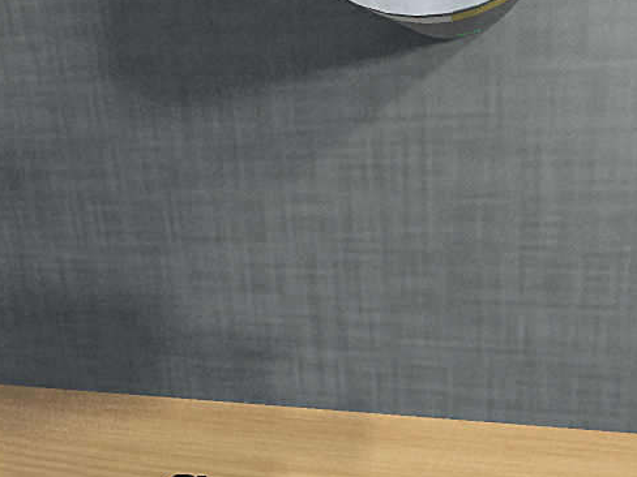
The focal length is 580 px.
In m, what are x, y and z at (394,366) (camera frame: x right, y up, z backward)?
(0.033, -0.055, -0.251)

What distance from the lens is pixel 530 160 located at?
21.2 centimetres

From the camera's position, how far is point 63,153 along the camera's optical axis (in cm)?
26.1

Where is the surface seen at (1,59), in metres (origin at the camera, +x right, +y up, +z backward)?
(-0.137, 0.078, -0.254)

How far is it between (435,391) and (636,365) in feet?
0.260

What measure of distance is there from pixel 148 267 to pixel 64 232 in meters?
0.043

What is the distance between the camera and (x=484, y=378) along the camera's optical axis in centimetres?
24.3

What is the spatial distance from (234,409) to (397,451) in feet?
0.254

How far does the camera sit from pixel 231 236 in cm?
25.2

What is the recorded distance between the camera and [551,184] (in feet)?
0.699

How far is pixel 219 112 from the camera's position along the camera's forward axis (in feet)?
0.777

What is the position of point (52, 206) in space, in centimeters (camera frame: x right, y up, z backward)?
(-12.1, 1.5, -27.0)

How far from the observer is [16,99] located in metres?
0.258

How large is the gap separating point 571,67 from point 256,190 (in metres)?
0.129

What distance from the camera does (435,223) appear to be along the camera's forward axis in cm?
22.8

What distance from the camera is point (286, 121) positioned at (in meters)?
0.231
